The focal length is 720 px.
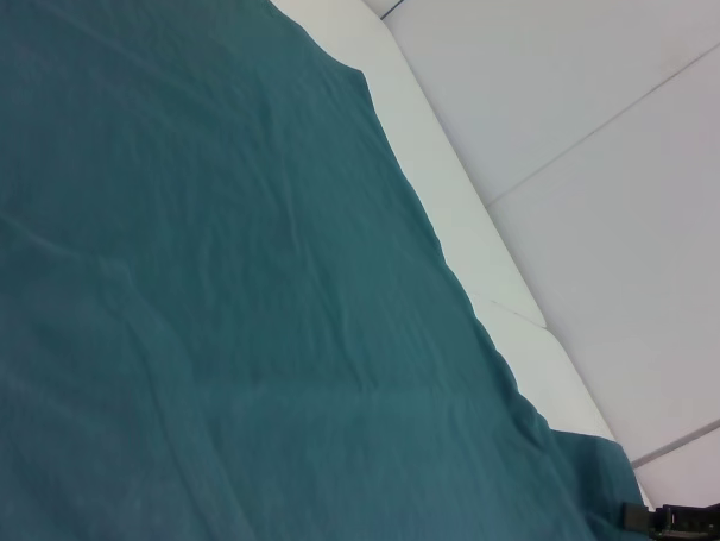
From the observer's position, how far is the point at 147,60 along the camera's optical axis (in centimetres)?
42.2

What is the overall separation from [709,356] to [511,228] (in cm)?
29.0

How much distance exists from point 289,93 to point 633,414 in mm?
536

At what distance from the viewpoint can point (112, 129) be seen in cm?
35.1

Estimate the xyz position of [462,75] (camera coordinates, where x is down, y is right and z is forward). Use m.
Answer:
(-0.281, 0.148, 1.049)

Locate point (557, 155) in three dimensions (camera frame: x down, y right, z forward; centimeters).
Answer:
(-14.9, 25.5, 94.3)

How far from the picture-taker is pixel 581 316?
2.915 ft

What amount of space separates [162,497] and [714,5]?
0.866 metres

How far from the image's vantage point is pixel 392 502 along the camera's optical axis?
362 millimetres

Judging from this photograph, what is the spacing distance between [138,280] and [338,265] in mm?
189

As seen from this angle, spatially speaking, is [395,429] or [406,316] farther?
[406,316]

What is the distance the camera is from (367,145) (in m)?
0.673

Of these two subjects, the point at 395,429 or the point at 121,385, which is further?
the point at 395,429

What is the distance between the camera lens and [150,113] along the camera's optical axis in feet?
1.278

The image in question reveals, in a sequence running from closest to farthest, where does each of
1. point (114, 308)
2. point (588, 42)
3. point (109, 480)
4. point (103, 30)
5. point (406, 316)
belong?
point (109, 480), point (114, 308), point (103, 30), point (406, 316), point (588, 42)

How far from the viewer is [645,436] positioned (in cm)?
81.6

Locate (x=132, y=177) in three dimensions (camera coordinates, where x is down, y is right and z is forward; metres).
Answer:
(-0.044, -0.107, 0.341)

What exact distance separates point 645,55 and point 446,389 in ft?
1.958

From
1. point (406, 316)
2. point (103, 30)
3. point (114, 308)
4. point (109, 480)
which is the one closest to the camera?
point (109, 480)

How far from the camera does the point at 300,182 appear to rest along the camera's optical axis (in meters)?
0.501

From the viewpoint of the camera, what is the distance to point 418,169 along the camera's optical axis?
80.8 centimetres

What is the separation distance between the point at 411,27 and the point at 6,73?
34.78 inches

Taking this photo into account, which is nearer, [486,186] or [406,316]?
[406,316]
